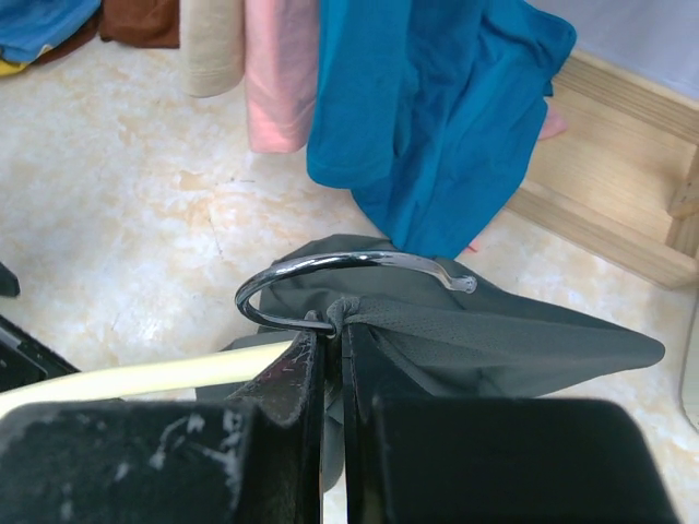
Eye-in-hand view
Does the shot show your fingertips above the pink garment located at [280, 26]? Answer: no
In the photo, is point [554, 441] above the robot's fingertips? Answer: no
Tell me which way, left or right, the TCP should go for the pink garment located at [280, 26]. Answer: left
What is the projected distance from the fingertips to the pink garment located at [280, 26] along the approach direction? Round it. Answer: about 20 cm
